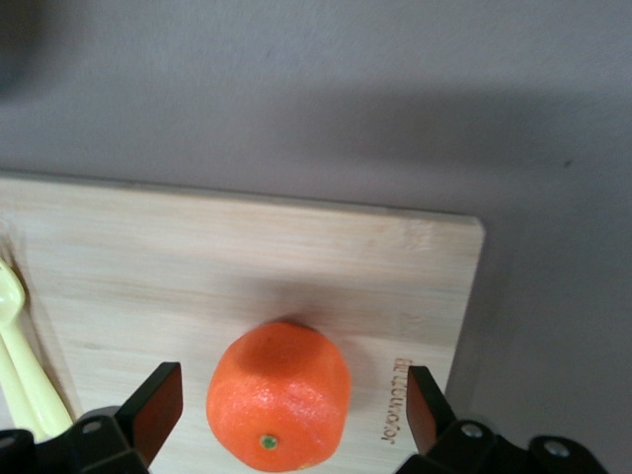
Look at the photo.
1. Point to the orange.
(280,394)
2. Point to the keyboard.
Not in this picture.
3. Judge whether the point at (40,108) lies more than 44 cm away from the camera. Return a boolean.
False
